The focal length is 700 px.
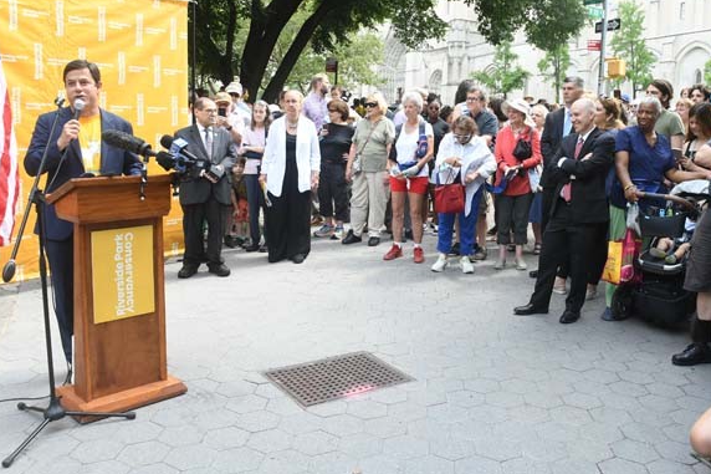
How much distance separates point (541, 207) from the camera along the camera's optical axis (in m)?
8.73

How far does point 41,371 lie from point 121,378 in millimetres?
1078

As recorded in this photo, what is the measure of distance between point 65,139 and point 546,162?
5.61m

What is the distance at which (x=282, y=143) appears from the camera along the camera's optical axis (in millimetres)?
8619

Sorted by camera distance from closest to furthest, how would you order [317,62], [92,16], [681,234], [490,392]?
[490,392], [681,234], [92,16], [317,62]

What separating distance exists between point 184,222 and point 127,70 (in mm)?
1846

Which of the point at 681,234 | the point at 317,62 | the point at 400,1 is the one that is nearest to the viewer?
the point at 681,234

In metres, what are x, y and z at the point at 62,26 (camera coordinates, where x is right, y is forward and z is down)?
(-3.07, 7.47, -2.21)

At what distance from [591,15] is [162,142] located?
1838 centimetres

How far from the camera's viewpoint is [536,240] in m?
9.38

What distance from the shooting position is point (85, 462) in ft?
12.6

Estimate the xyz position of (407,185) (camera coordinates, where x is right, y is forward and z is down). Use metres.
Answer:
(0.67, 9.05, -0.66)

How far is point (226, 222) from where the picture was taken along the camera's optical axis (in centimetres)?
991

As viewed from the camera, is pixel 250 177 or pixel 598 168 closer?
pixel 598 168

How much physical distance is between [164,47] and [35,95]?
5.54ft

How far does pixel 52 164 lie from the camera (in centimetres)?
453

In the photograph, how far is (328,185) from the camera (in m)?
10.6

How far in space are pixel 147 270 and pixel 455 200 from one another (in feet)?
14.7

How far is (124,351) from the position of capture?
4489 mm

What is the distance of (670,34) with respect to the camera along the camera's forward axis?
57.2 metres

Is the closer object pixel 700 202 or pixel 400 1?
pixel 700 202

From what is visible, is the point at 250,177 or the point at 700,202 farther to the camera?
the point at 250,177

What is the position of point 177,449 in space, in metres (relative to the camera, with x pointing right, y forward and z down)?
(-0.98, 3.97, 1.17)
